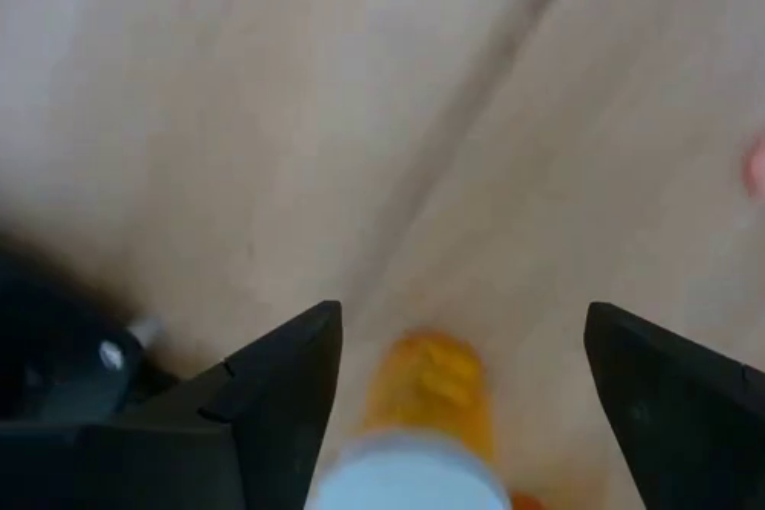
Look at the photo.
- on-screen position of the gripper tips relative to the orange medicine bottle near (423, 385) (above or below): Above
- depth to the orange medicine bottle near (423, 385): 0.139m
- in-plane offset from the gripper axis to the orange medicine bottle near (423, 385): Left by 0.009m, then down by 0.031m
